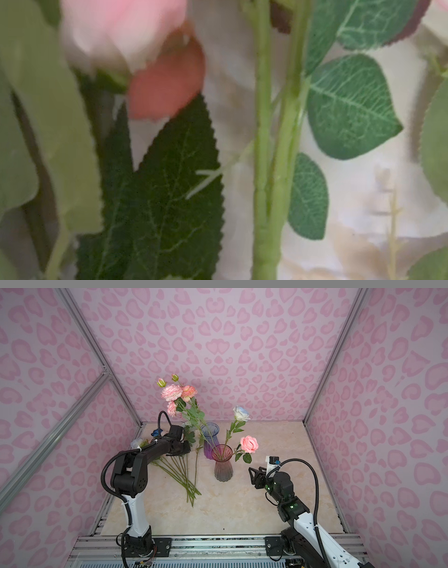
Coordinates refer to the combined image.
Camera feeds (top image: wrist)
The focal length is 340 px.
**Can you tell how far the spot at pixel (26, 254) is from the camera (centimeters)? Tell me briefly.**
10.7 centimetres, roughly.

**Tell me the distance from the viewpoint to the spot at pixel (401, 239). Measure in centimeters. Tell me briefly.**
I'd estimate 13.2 centimetres.

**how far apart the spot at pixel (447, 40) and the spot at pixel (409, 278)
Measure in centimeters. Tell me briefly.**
About 8.4 centimetres.

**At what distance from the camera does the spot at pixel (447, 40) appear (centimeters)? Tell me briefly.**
Somewhere near 12.7 centimetres.

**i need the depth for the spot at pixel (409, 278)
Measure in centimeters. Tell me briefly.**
About 11.8 centimetres.

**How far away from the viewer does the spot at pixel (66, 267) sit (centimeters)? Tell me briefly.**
Somewhere near 10.9 centimetres.

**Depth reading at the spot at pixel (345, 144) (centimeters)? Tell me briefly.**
About 11.0 centimetres from the camera.

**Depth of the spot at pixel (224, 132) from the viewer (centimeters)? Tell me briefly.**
I'd estimate 12.7 centimetres.

